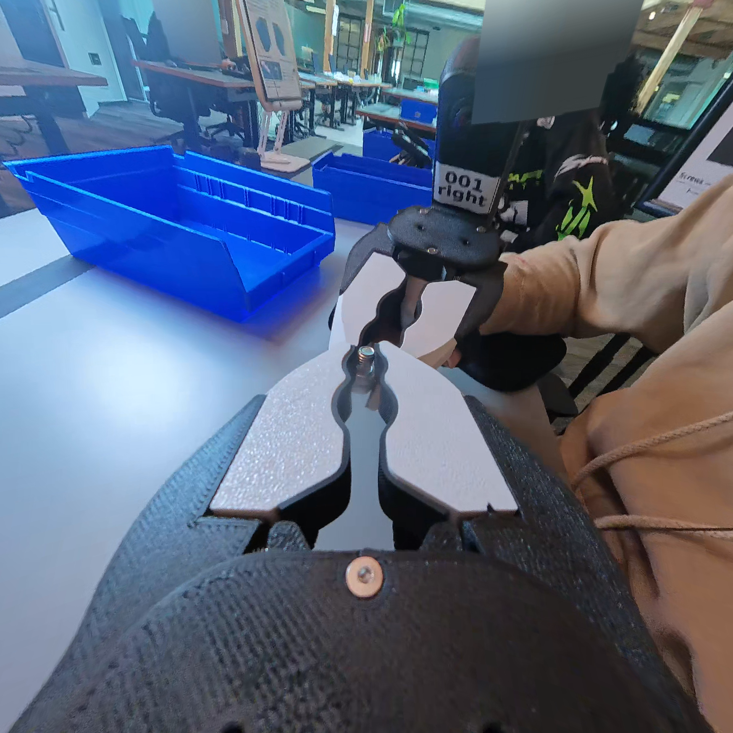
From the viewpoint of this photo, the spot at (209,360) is 12.1 inches away.
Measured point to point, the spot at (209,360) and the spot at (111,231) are 7.1 inches apart.
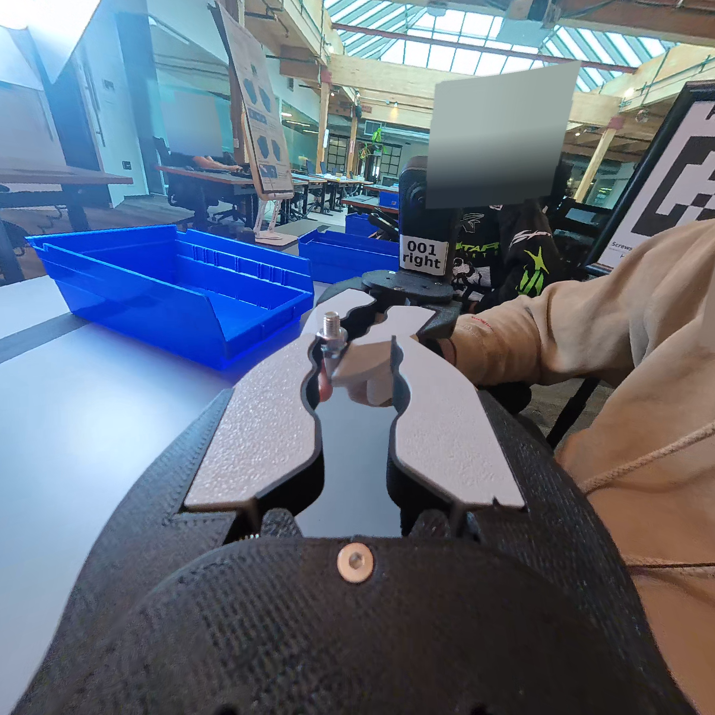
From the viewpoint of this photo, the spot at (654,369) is 9.6 inches away.
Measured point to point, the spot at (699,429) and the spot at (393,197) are 120.3 inches apart.
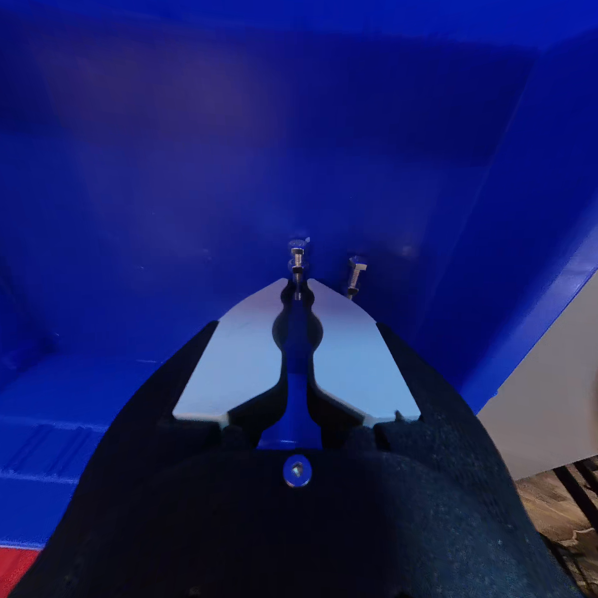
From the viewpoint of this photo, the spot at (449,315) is 5.3 inches away.
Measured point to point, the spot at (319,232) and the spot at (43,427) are 7.9 inches apart.
